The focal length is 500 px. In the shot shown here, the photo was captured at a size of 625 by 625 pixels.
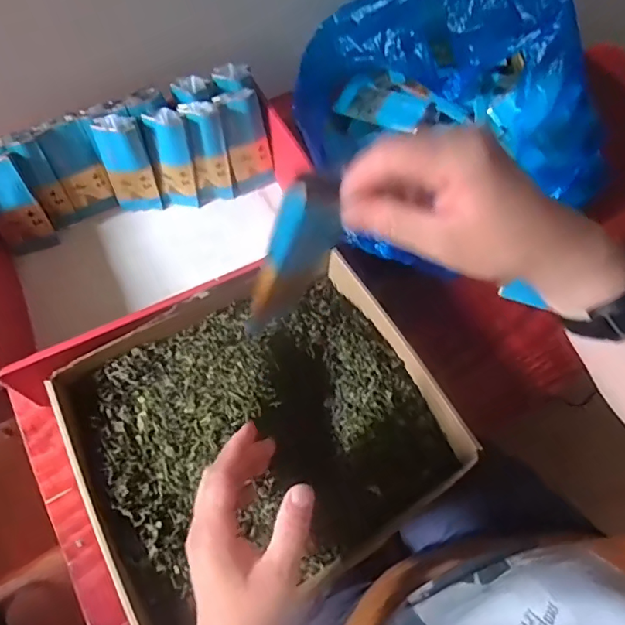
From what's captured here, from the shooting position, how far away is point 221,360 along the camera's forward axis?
490 millimetres

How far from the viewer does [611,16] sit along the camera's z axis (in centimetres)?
127.1

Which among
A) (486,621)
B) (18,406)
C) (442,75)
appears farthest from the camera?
(442,75)

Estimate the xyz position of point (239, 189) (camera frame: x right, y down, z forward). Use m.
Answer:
(-0.102, -0.173, 0.698)

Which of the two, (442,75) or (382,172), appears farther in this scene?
(442,75)

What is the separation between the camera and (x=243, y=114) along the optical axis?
0.628m

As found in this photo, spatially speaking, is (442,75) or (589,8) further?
(589,8)

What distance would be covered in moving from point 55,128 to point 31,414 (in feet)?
1.095

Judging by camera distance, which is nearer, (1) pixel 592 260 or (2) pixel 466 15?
(1) pixel 592 260

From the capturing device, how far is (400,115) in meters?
0.676

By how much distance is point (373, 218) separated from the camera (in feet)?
0.913

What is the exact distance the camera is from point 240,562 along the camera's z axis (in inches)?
12.71

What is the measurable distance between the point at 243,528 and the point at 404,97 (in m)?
0.569

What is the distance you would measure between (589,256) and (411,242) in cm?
10.1

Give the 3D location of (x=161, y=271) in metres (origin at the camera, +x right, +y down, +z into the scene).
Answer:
(-0.195, -0.053, 0.644)

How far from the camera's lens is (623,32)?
129.8cm

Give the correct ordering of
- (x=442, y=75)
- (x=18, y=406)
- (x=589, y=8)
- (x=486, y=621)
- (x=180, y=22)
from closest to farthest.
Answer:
(x=486, y=621) → (x=18, y=406) → (x=442, y=75) → (x=180, y=22) → (x=589, y=8)

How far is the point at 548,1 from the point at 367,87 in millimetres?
262

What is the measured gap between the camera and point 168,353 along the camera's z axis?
1.724ft

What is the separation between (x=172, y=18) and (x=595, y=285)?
1.136m

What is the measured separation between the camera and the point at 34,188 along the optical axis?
1.992ft

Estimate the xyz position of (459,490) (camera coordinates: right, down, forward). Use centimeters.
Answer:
(18.4, 22.2, 62.4)

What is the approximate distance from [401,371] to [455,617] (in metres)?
0.243
